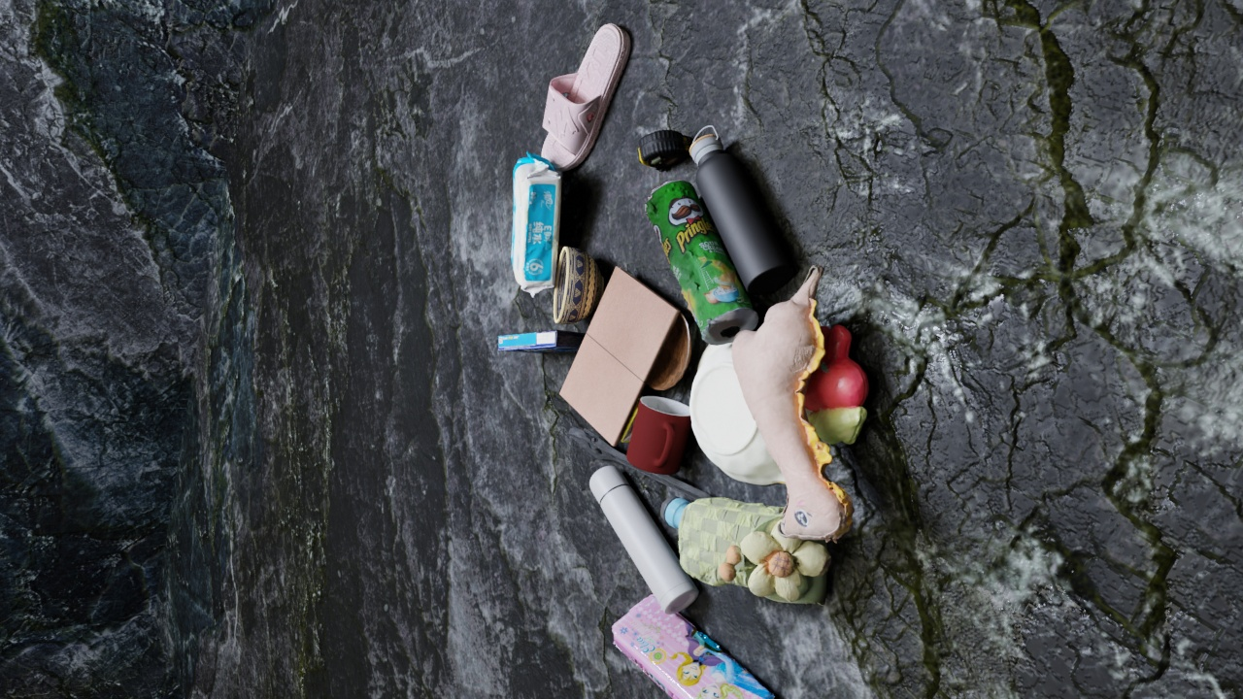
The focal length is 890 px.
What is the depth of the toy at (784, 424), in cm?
93.7
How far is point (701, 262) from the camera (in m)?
1.069
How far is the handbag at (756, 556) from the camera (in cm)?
100.7
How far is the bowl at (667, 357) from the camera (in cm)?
119.6
